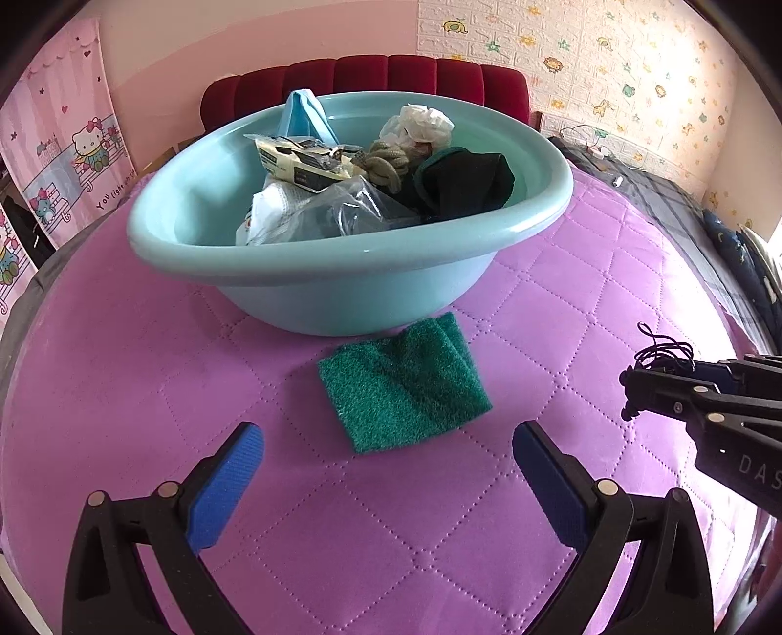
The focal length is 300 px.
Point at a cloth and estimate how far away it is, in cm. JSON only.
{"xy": [397, 391], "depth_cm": 15.1}
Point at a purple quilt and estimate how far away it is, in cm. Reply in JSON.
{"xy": [140, 367], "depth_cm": 16.4}
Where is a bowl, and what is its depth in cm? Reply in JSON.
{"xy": [357, 298], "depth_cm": 12.1}
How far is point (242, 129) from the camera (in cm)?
19.7
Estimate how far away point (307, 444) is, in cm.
14.3
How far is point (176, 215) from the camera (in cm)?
14.4
